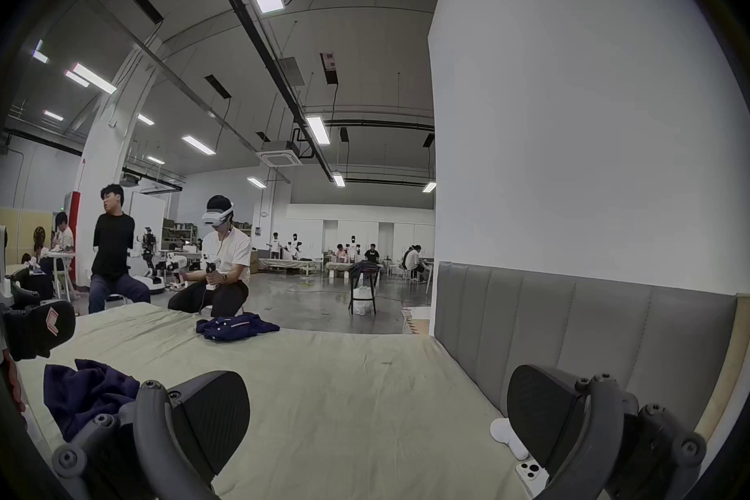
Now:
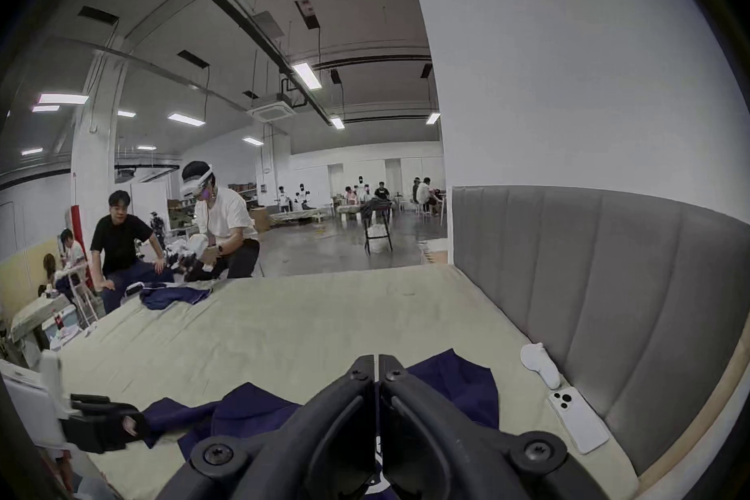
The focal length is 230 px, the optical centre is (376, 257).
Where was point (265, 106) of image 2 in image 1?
[274, 151]
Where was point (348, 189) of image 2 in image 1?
[339, 246]
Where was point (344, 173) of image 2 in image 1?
[338, 230]
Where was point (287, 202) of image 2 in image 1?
[278, 249]
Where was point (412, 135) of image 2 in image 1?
[407, 201]
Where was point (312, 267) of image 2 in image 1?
[293, 320]
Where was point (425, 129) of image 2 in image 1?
[421, 197]
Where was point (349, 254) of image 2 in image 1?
[332, 311]
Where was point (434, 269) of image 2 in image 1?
[415, 339]
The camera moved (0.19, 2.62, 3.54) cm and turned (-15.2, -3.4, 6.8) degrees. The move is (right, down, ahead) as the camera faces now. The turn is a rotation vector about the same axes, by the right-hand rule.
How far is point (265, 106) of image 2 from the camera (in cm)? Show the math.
Match in image 1: (274, 151)
Lens distortion: too large to triangulate
Depth ~ 430.7 cm
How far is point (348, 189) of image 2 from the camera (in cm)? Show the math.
Match in image 1: (339, 246)
Lens distortion: small
Without the rotation = (339, 246) rotated by (15.2, 3.4, -6.8) degrees = (347, 187)
Parallax in y = 187 - 189 = -2 px, too small to triangulate
Depth ~ 771.5 cm
